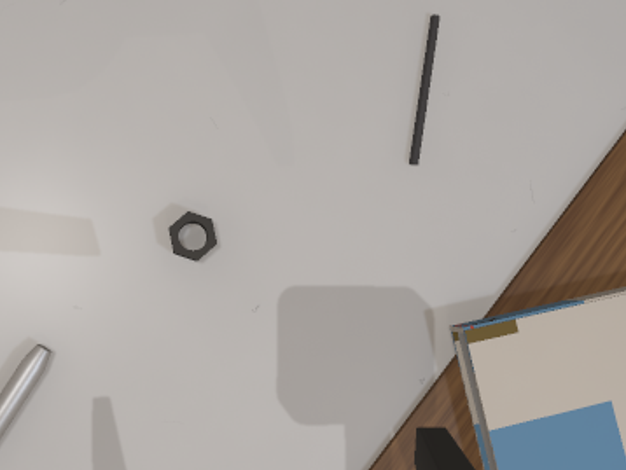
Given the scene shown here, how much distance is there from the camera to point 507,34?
0.279 m

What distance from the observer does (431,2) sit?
27.3 centimetres

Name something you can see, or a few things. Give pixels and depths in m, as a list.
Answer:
- nut (203, 224): 0.237 m
- plug (4, 409): 0.216 m

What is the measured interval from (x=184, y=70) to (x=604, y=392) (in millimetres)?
196

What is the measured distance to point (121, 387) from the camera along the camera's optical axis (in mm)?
234

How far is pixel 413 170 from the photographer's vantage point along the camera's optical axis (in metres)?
0.265

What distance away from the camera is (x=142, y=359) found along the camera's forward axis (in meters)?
0.236

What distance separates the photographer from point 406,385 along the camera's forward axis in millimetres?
257

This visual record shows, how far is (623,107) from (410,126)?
0.091 metres

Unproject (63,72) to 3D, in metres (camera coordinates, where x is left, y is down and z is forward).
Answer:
(0.094, -0.062, 0.238)

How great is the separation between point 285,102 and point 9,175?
0.108 meters

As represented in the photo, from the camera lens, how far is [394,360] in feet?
0.844

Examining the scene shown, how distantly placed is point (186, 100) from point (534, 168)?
5.57 inches

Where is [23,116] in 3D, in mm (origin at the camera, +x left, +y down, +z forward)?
(108, -44, 234)

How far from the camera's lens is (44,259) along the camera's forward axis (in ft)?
0.759
